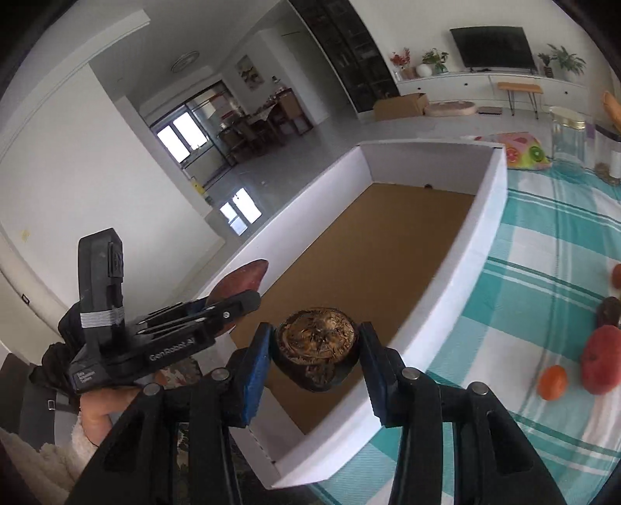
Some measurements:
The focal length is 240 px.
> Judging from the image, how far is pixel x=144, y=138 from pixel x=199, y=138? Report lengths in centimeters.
It's about 270.2 cm.
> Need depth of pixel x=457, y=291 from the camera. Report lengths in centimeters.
I'd say 18.8 cm.
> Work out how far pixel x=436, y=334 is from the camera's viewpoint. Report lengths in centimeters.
Close to 18.6 cm.
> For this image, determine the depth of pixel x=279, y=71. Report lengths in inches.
It's about 121.4 in away.
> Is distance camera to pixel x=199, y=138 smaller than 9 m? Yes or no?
yes
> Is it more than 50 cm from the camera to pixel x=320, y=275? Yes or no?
no
